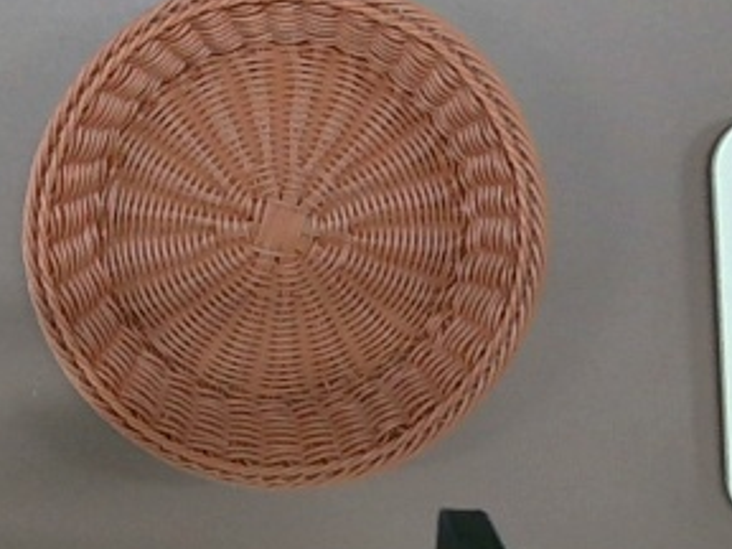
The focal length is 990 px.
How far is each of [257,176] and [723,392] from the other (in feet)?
1.075

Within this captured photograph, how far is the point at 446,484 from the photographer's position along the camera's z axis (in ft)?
2.155

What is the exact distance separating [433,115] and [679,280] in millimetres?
195

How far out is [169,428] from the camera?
1.894ft

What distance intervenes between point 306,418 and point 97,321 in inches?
5.47

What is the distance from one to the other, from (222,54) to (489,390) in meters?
0.248

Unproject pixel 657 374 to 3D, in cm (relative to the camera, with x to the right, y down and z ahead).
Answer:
(18.2, 6.2, 66.2)

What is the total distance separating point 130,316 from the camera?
59.1cm

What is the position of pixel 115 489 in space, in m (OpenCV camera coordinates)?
(-0.161, 0.138, 0.627)

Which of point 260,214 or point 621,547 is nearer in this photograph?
point 260,214

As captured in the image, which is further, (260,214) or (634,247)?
(634,247)

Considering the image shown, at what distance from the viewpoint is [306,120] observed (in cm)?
58.5

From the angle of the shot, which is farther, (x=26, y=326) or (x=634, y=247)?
(x=634, y=247)

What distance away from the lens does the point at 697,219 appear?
647 mm

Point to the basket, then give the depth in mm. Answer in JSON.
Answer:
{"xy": [285, 224], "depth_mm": 595}

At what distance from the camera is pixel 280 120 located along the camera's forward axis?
58.3 cm

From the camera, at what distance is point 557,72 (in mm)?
617

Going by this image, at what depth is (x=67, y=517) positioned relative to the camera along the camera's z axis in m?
0.626
